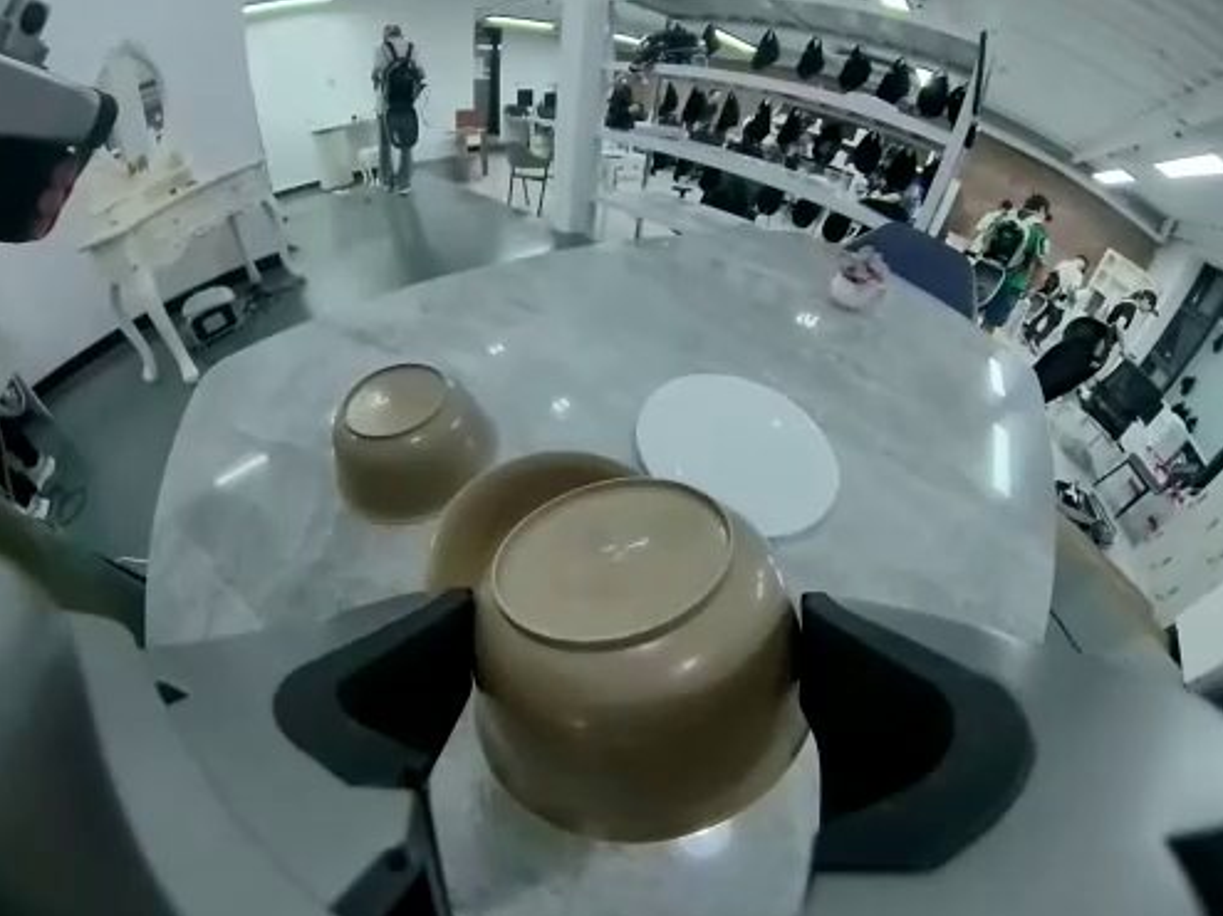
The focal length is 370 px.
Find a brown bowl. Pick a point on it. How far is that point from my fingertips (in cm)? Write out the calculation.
Where the fingertips would meet: at (608, 589), depth: about 10.7 cm
Brown bowl: at (476, 518), depth: about 16.4 cm
Ahead = object depth - fingertip depth = 16.4 - 10.7 = 5.7 cm
Right of the fingertips: about -6.6 cm
Down from the fingertips: about -0.4 cm
Straight-line distance = sqrt(ahead^2 + right^2 + down^2) = sqrt(5.7^2 + (-6.6)^2 + (-0.4)^2) = 8.7 cm
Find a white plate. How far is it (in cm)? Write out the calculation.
Position in the image: (724, 436)
Edge pixels: (651, 398), (833, 497)
Apparent size = sqrt((833 - 651)^2 + (497 - 398)^2) = 207 px
Actual size: about 15.3 cm
Distance from the camera = focal length * actual size / apparent size = 370 * 15.3 / 207 = 27.3 cm
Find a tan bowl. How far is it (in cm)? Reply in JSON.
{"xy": [637, 709], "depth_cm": 5.7}
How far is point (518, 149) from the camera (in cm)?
333.6
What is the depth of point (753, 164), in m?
1.67
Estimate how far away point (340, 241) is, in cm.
228.0
